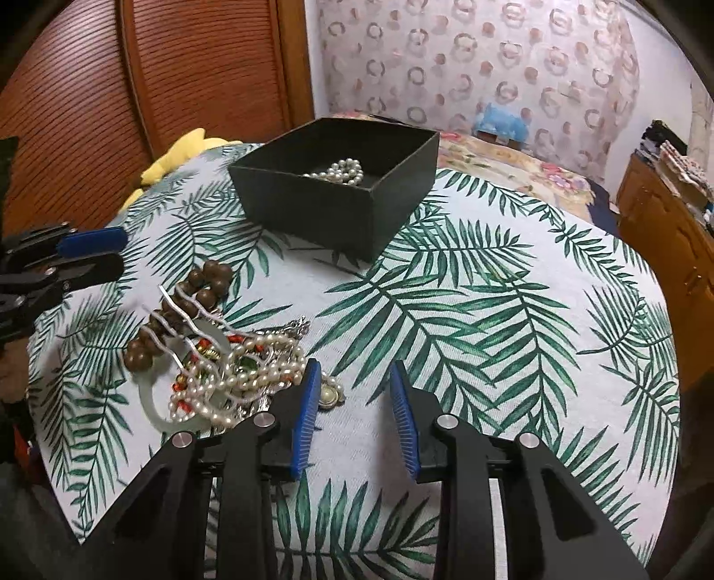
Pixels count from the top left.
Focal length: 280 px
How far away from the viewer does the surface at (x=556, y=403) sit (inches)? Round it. Roughly 4 in
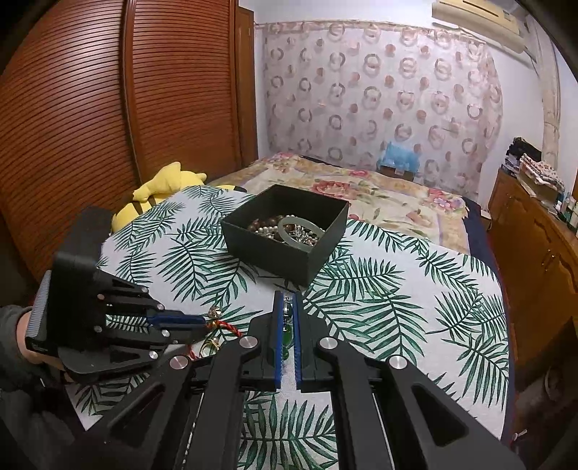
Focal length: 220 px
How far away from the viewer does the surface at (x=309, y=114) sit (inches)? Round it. Roughly 75 in
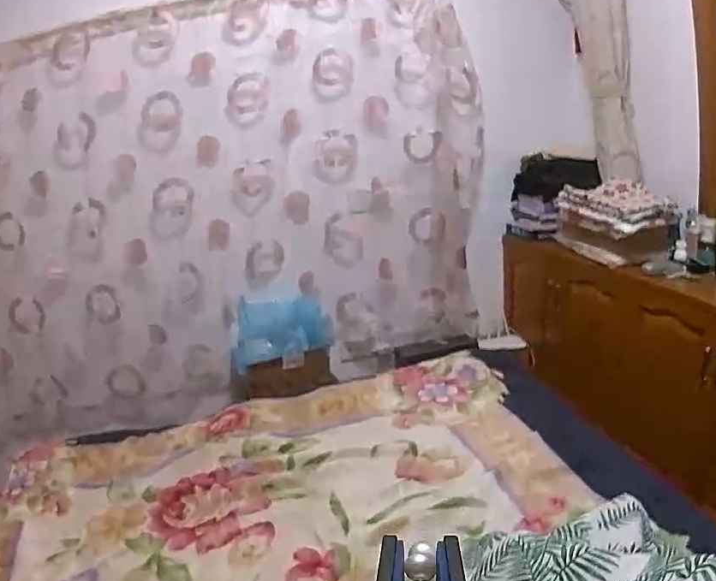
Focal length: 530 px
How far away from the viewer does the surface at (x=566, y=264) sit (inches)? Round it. Roughly 72 in
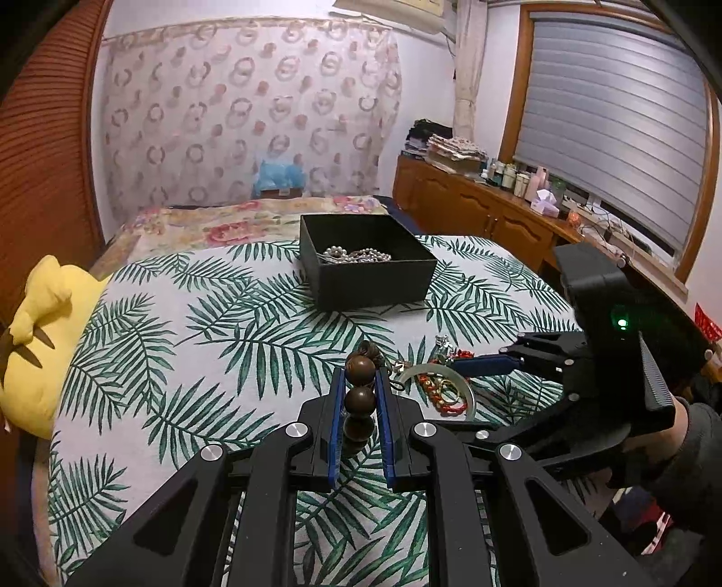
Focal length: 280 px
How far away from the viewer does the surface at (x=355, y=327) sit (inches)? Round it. Roughly 11 in
